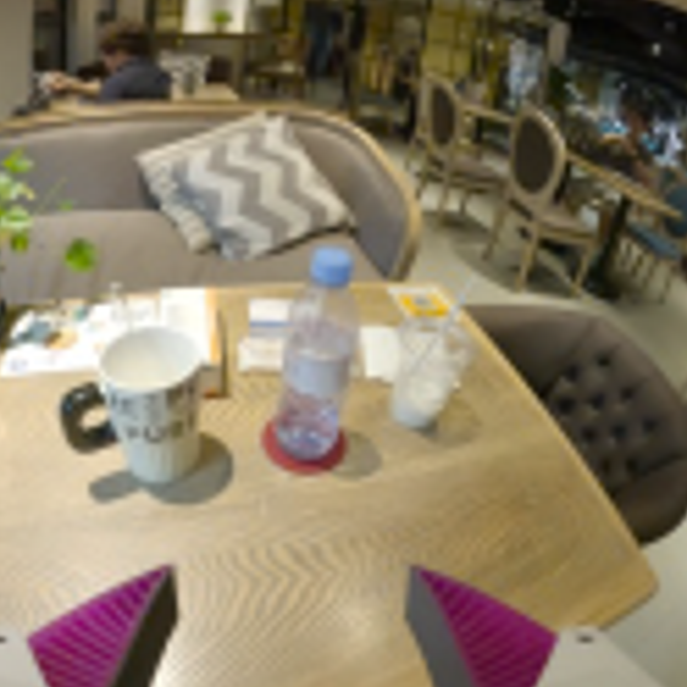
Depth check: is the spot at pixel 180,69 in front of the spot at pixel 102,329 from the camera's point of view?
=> Nope.
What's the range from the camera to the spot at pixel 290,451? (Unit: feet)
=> 1.6 ft.
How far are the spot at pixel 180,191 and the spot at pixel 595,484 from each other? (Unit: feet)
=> 4.1 ft.
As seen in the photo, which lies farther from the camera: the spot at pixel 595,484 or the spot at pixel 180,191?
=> The spot at pixel 180,191.
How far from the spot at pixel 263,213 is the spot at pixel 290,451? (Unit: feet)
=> 3.1 ft.
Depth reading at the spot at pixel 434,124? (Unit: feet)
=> 9.8 ft.
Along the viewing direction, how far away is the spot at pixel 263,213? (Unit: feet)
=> 4.2 ft.
